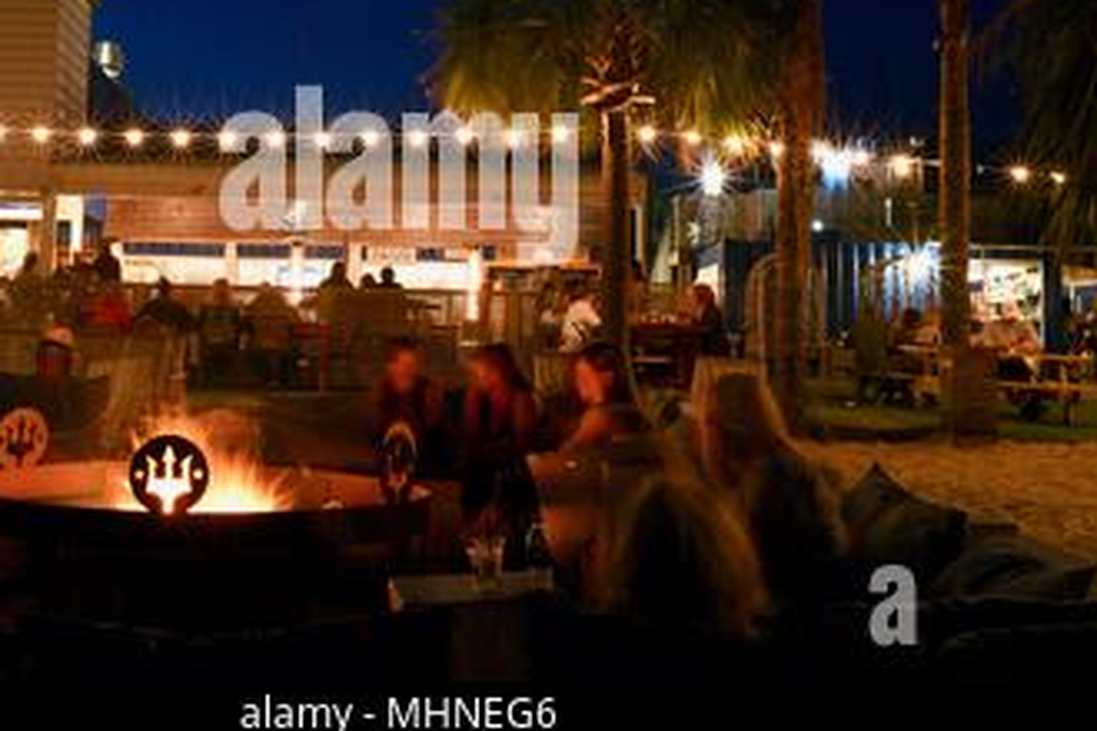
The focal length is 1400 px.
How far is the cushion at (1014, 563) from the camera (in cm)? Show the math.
Edge pixels: (944, 568), (1095, 572)
Real size: about 36.5 cm
Size in the image = sqrt((1095 - 944)^2 + (572 - 568)^2) = 151 px
Distance from the camera = focal length * real size / size in the image = 1400 * 36.5 / 151 = 338.4 cm
